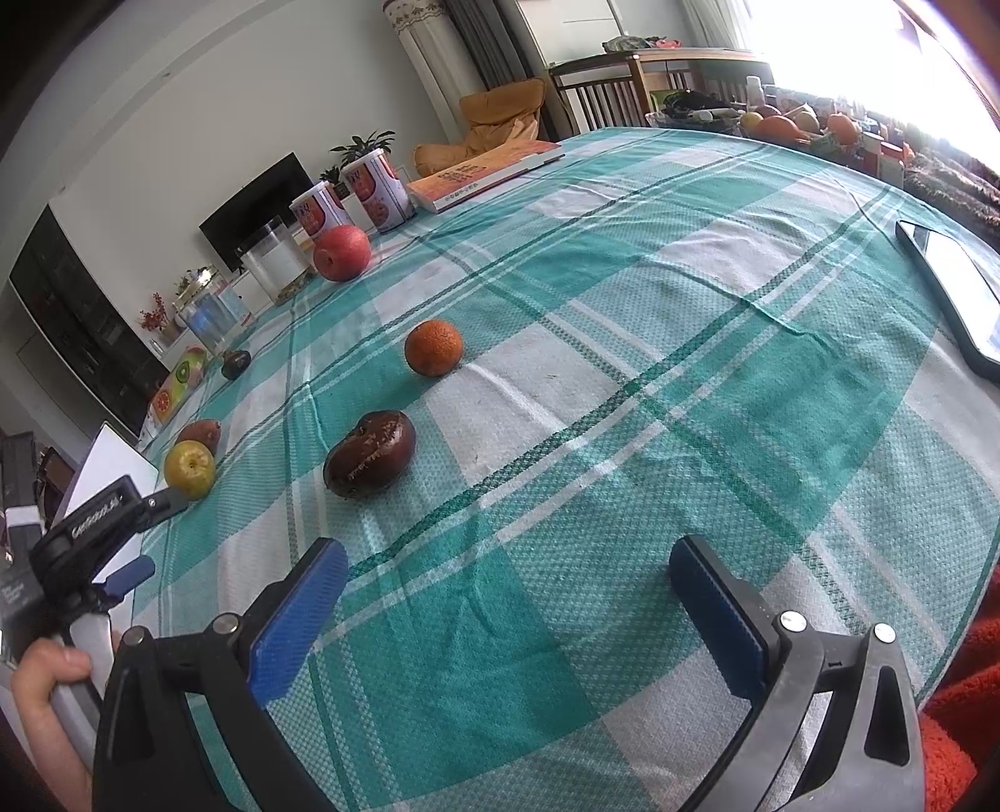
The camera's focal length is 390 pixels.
Q1. Which of the two, the small orange at (435, 345) or the apple at (342, 252), is longer in real life?
A1. apple

Q2. Judging by the photo, is the dark brown fruit at (206, 432) more to the left or more to the right than the small orange at (435, 345)?
A2. left

Q3. Does the apple at (342, 252) lie farther from the camera than the small orange at (435, 345), or closer to it?
A3. farther

Q4. Which way in the image, up or down, should the robot move the apple at (342, 252) to put it at the dark brown fruit at (206, 432)?
A4. down

Q5. Is it left or right that the apple at (342, 252) needs to move in order to be horizontally centred in the image?
A5. right

